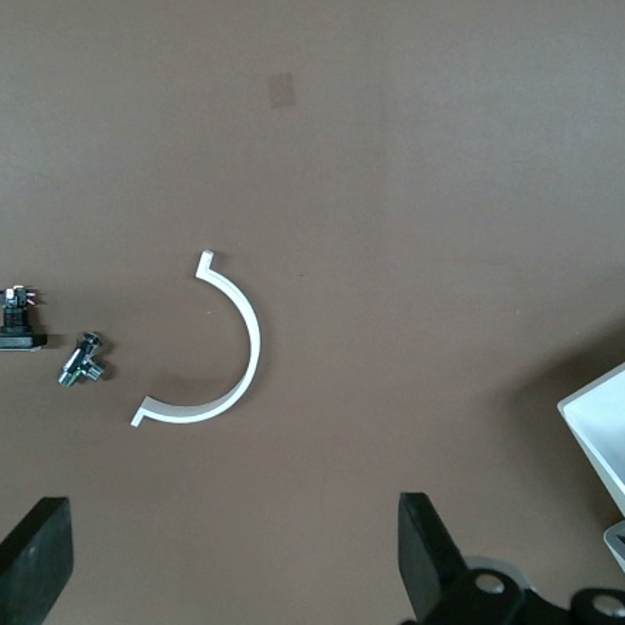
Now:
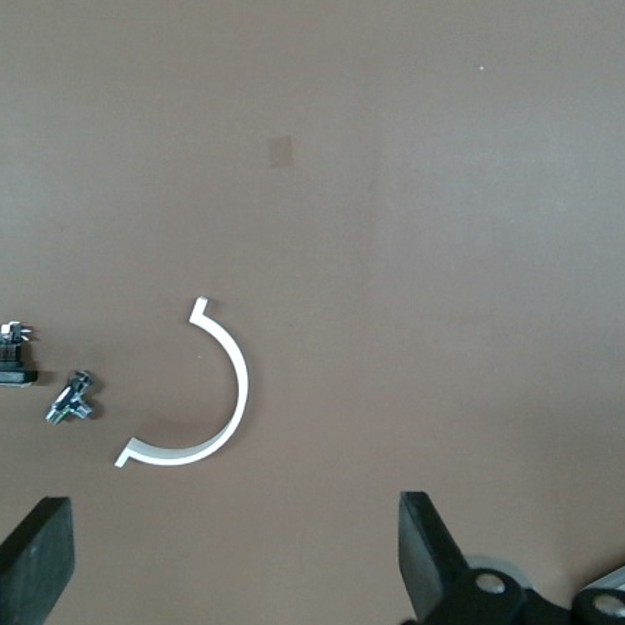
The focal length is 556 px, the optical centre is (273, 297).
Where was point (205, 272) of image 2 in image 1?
[209, 224]
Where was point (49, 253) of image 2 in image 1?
[47, 213]
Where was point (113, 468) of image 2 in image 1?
[129, 427]
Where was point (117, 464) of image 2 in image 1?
[133, 423]
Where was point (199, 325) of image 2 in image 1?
[206, 279]
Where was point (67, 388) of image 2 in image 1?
[78, 350]
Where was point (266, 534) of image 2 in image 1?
[286, 486]
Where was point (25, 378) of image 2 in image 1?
[33, 342]
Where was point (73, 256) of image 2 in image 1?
[72, 215]
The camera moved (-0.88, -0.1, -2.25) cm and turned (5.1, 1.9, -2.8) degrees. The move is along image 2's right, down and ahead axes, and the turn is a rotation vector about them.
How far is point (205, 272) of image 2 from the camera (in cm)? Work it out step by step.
In image 1: (209, 224)
Lens distortion: small
Corrected for the turn = (209, 224) rotated by (-5.1, -1.9, 2.8) degrees = (193, 270)
Parallax in x = 193 - 205 = -12 px
Pixels from centre = 193 - 273 = -80 px
Depth = (focal length · move right - pixels from centre · move ahead) / parallax = (556 · (-0.88) - (-80) · (-2.25)) / (-12) = (-489.28 - 180) / (-12) = -669.28 / (-12) = 55.8 cm
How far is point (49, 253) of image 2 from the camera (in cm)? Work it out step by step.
In image 1: (47, 213)
Lens distortion: small
Corrected for the turn = (47, 213) rotated by (-5.1, -1.9, 2.8) degrees = (31, 251)
Parallax in x = 31 - 49 = -18 px
Pixels from centre = 31 - 273 = -242 px
Depth = (focal length · move right - pixels from centre · move ahead) / parallax = (556 · (-0.88) - (-242) · (-2.25)) / (-18) = (-489.28 - 544.5) / (-18) = -1033.78 / (-18) = 57.4 cm
